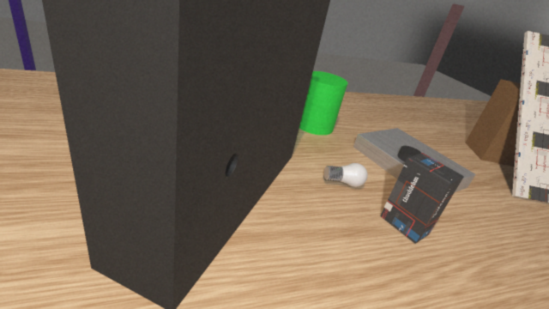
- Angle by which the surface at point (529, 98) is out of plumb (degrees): 40
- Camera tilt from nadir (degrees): 59
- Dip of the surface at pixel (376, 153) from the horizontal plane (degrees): 89
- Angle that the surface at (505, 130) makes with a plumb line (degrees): 0
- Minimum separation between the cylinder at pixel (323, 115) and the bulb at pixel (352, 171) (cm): 8.6
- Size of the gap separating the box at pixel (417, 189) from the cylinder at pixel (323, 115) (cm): 13.5
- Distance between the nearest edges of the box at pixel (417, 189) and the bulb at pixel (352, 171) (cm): 3.2
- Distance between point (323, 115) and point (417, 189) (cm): 15.9
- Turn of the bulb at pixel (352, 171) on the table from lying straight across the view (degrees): 7
